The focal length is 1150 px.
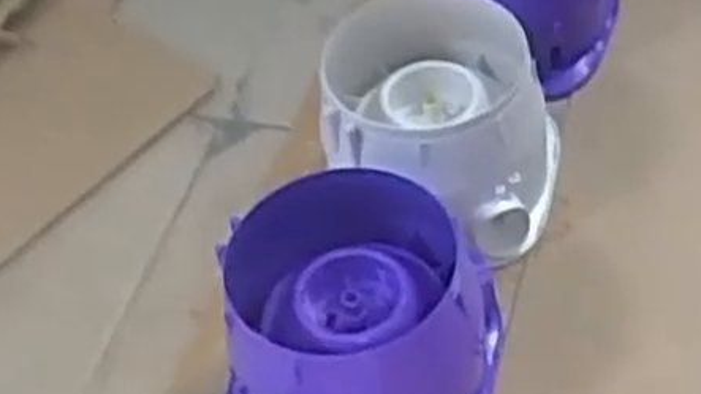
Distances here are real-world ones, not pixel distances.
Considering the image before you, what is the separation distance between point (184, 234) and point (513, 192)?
1.520 feet

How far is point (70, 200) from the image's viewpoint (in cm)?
111.2

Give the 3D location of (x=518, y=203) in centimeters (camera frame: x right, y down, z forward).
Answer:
(9.4, 0.3, 64.0)

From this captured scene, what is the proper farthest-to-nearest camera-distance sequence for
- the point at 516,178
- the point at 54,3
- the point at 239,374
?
the point at 54,3, the point at 516,178, the point at 239,374

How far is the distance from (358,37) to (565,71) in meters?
0.142

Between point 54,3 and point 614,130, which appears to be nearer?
point 614,130

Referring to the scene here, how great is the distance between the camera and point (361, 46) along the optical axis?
697mm

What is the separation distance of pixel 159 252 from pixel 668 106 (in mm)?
478

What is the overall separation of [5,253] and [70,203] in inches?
2.87

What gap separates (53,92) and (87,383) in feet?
1.133

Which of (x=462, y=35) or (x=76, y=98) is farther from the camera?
(x=76, y=98)

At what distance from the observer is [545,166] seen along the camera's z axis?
0.667 metres

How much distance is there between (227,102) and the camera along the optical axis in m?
1.166

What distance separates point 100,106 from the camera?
1161mm

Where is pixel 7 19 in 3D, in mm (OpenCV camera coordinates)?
(-356, -185, 1272)

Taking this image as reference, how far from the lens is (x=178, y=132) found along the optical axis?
3.719ft

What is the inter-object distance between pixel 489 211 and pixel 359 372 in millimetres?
153

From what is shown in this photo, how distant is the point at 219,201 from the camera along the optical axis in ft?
3.452

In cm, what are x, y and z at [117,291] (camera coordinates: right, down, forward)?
(-20.1, 8.4, 103.6)

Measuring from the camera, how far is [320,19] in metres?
1.221

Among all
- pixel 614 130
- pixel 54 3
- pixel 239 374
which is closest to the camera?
pixel 239 374

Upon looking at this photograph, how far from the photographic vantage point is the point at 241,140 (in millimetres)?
1137
